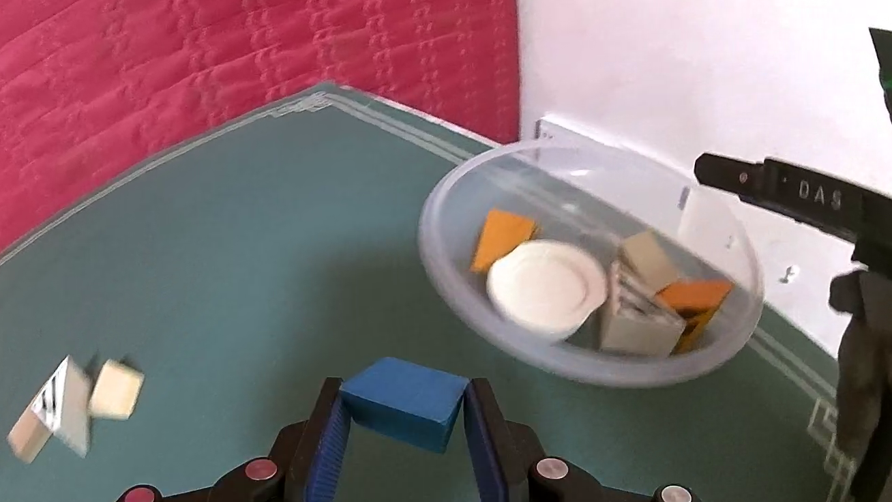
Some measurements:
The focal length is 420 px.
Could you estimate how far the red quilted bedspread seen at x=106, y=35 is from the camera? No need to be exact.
It's roughly 38 cm from the lens.
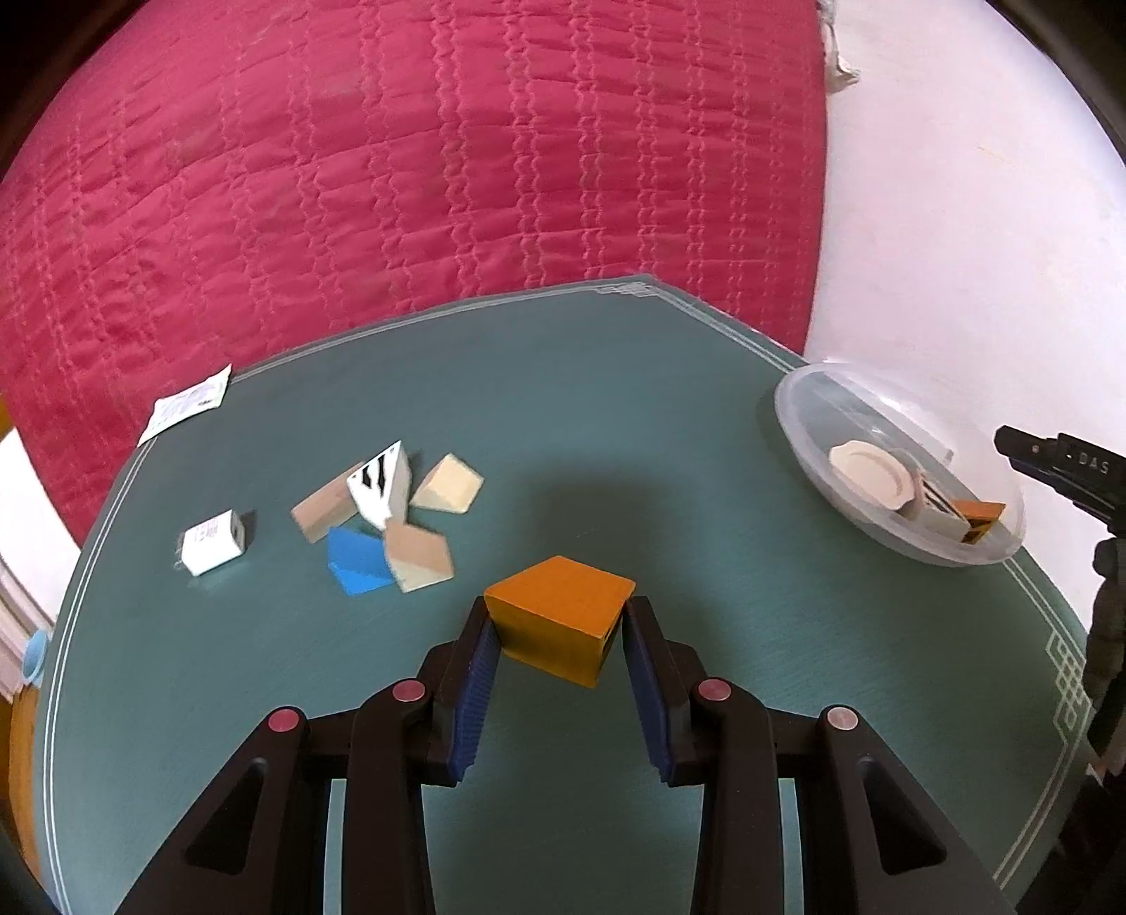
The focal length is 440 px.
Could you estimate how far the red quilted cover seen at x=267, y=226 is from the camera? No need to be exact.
It's roughly 39 cm from the lens.
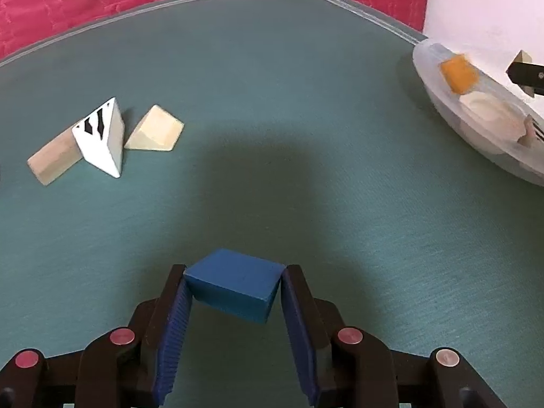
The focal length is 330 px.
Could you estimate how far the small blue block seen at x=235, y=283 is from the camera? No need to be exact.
It's roughly 11 cm from the lens.
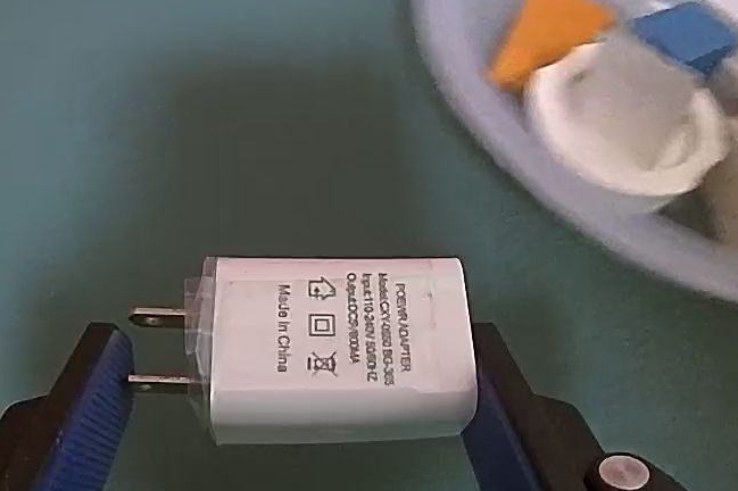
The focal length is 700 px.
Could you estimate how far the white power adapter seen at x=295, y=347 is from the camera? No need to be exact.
It's roughly 11 cm from the lens.
